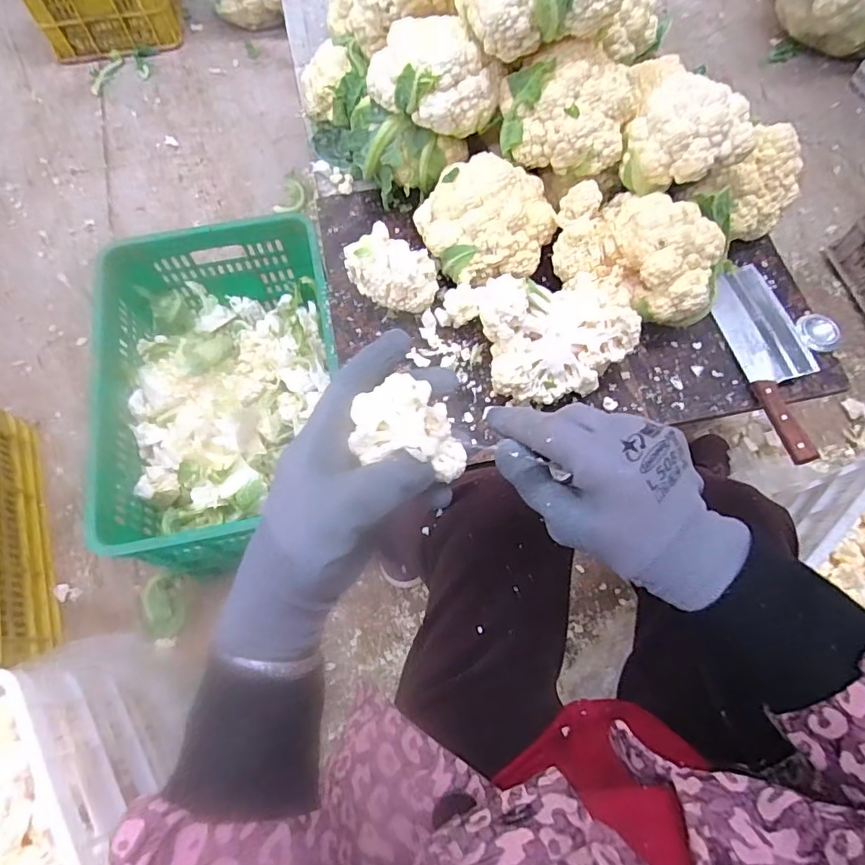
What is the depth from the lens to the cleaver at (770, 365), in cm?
75.9
